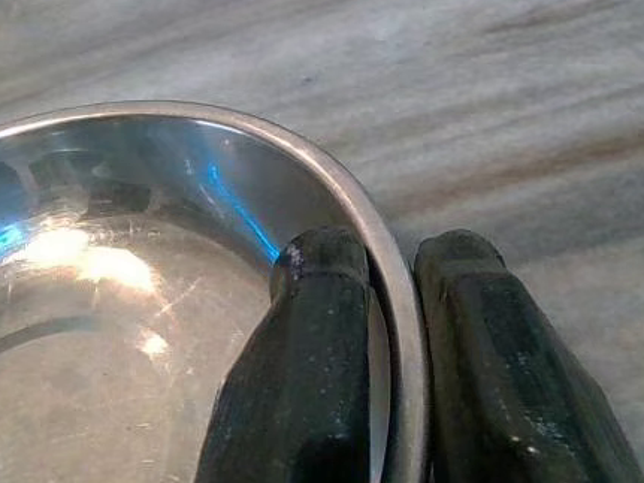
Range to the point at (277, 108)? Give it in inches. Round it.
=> 8 inches
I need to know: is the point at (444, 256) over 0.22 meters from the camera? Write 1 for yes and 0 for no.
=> 0
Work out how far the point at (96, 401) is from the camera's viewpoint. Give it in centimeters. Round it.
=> 13 centimeters
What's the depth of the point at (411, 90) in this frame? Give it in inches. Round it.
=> 7 inches
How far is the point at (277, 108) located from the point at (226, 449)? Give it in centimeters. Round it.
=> 15 centimeters
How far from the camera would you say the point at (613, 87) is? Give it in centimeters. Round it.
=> 16 centimeters
